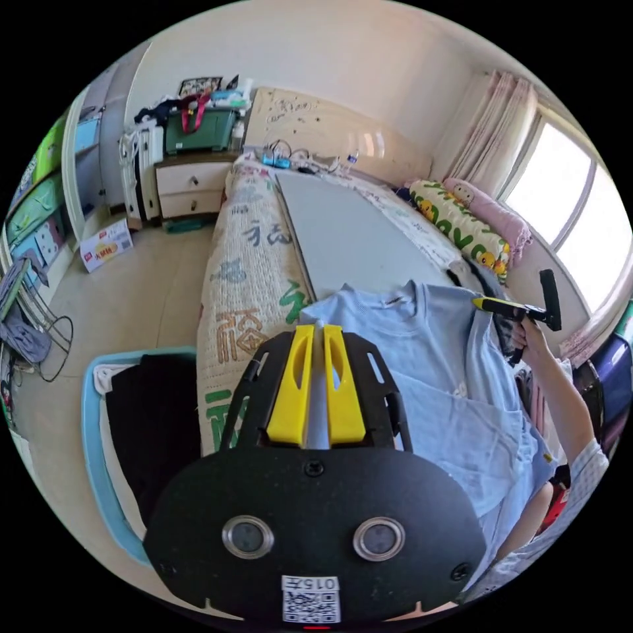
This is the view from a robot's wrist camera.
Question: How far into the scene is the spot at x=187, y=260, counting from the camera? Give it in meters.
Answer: Approximately 0.874 metres.

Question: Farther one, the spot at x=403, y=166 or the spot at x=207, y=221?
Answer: The more distant is the spot at x=403, y=166.

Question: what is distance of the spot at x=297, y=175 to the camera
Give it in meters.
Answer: I'd say 0.808 metres.

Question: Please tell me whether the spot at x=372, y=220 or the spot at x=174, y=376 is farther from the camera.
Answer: It would be the spot at x=372, y=220.

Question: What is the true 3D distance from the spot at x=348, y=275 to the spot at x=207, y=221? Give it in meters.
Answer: They're about 1.243 metres apart.

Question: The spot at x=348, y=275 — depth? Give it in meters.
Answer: Looks like 0.348 metres.

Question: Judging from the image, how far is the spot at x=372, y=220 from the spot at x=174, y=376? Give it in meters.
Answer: My estimate is 0.779 metres.

